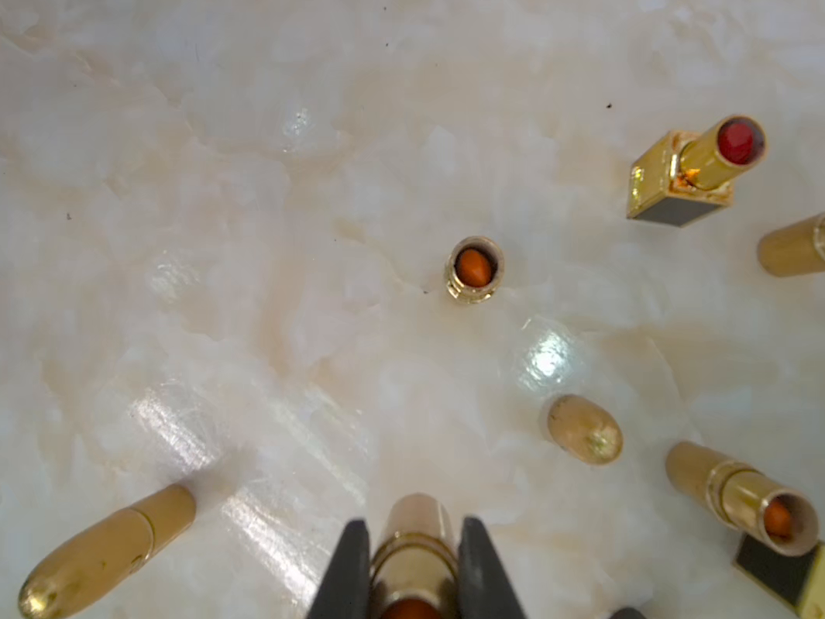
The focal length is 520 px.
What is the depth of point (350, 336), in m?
0.214
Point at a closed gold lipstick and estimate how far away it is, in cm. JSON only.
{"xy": [103, 555], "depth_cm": 15.3}
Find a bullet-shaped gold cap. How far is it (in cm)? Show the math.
Location: (584, 428)
Edges: (567, 452), (600, 406)
Apparent size = sqrt((600 - 567)^2 + (452 - 406)^2) = 57 px
Real size: about 2.0 cm
Depth = focal length * real size / apparent size = 520 * 2.0 / 57 = 18.2 cm
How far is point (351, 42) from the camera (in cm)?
23.3
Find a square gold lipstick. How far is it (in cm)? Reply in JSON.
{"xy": [695, 177], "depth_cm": 17.1}
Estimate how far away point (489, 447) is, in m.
0.205
